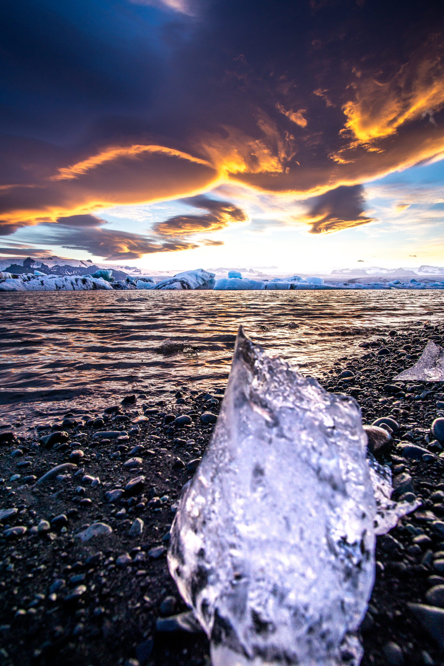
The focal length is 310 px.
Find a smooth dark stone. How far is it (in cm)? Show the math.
Pixel: (179, 623)
Opposite edges: (156, 623), (200, 625)
Span in the image = √((200 − 156)² + (625 − 623)²) = 44 px
Real span ≈ 4.8 cm
Depth = focal length × real span ÷ span in the image = 310 × 4.8 ÷ 44 = 33.8 cm
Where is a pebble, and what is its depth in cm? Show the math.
Pixel: (56, 471)
Opposite edges: (35, 482), (76, 465)
Span in the image = √((76 − 35)² + (482 − 465)²) = 44 px
Real span ≈ 8.4 cm
Depth = focal length × real span ÷ span in the image = 310 × 8.4 ÷ 44 = 59.2 cm
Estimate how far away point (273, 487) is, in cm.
36.1
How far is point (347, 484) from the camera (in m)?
0.363
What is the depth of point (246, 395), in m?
0.406
